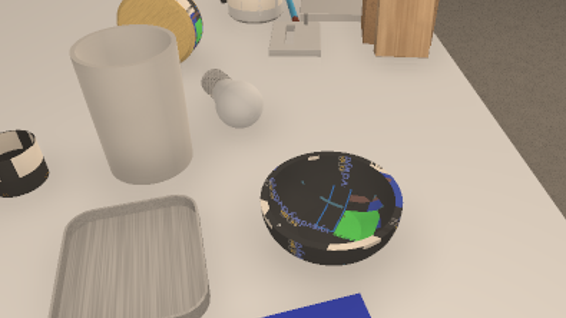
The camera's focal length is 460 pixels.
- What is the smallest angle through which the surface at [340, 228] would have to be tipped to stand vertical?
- 90 deg
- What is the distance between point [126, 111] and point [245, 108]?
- 4.1 inches
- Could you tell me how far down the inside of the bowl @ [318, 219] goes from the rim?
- 1.2 inches
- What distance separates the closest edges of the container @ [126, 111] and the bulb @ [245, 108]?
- 1.2 inches
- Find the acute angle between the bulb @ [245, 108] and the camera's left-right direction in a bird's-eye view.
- 57 deg
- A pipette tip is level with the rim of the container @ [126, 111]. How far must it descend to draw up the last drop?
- 3.9 inches
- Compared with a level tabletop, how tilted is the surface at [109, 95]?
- 89 deg
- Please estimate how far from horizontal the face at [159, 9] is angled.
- 90 deg
